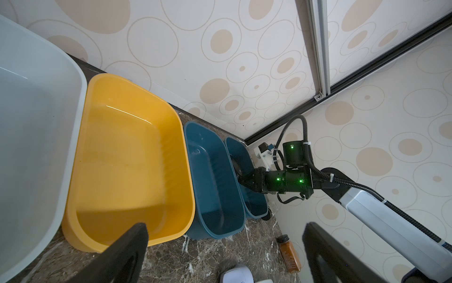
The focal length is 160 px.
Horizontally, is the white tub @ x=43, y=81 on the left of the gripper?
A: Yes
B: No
A: Yes

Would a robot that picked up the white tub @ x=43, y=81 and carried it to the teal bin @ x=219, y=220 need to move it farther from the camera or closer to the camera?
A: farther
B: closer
A: farther

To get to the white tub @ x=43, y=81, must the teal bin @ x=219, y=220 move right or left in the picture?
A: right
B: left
B: left

